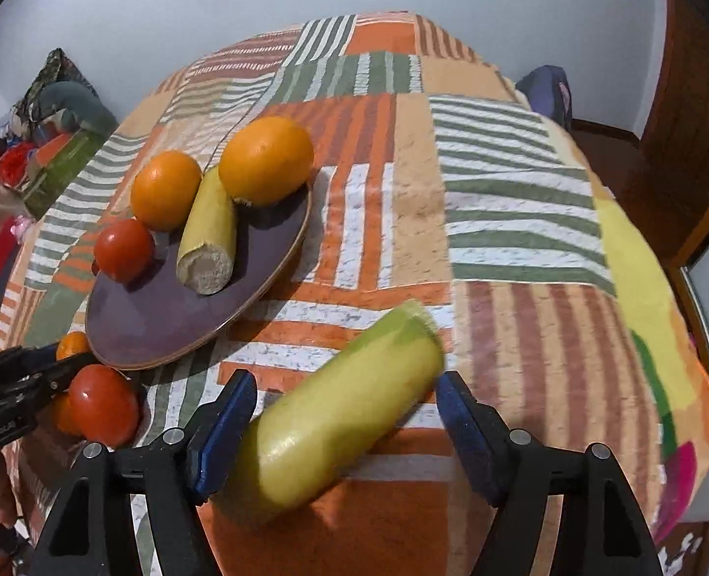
- nearer the camera? the spot at pixel column 357, row 47 or the dark purple plate at column 157, row 329
[a] the dark purple plate at column 157, row 329 [b] the spot at pixel column 357, row 47
- a
- How far off is the spot at pixel column 473, row 352 from whoever took this picture?
[a] 5.2 centimeters [b] 12.7 centimeters [c] 8.1 centimeters [d] 3.3 centimeters
- b
- Find the depth of the spot at pixel column 390, row 136.
[a] 45.9 centimeters [b] 23.1 centimeters [c] 91.0 centimeters
- b
- In this photo, does the spot at pixel column 221, row 430 lie less than 10 centimeters from the point the shot was taken from?
[a] No [b] Yes
- b
- Identify whichever of the spot at pixel column 262, row 95 and the spot at pixel column 354, row 211 lies farther from the camera.
[a] the spot at pixel column 354, row 211 [b] the spot at pixel column 262, row 95
- b
- what is distance of the spot at pixel column 139, row 314 to the camera
[a] 9.8 centimeters [b] 5.6 centimeters [c] 17.0 centimeters
- c
